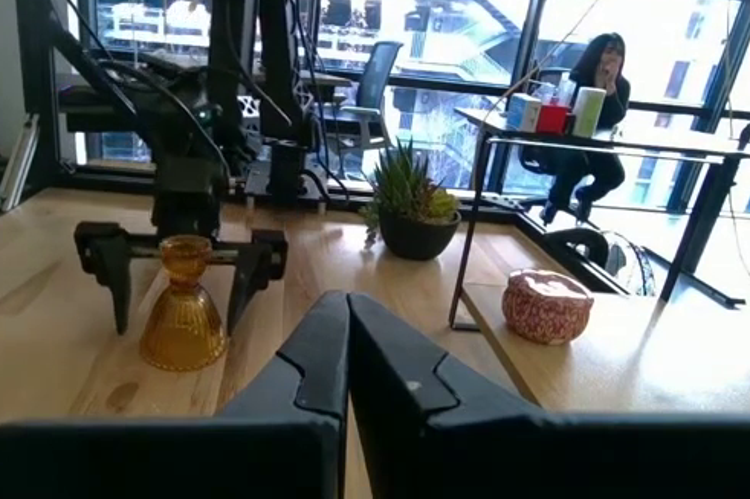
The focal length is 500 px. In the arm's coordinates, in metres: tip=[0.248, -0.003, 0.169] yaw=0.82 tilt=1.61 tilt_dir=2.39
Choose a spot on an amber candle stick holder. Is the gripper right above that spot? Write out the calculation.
Amber candle stick holder: pixel (182, 341)
Going straight down, the gripper lands: below the picture
Offset right in the picture ≈ -0.090 m
Offset up in the picture ≈ 0.237 m
Picture right, in the arm's axes = (cos(yaw), sin(yaw)) = (cos(0.82), sin(0.82)) = (0.682, 0.731)
Picture up, in the arm's axes = (-sin(yaw), cos(yaw)) = (-0.731, 0.682)
Move = offset right * picture right + offset up * picture up = -0.090 * (0.682, 0.731) + 0.237 * (-0.731, 0.682) = (-0.235, 0.096) m
Target = tip + move = (0.248, -0.003) + (-0.235, 0.096) = (0.013, 0.093) m
Length of the move = sqrt((-0.235)^2 + 0.096^2) = 0.254 m
Lined up (within 0.02 m)? 0.254 >= 0.02, so no
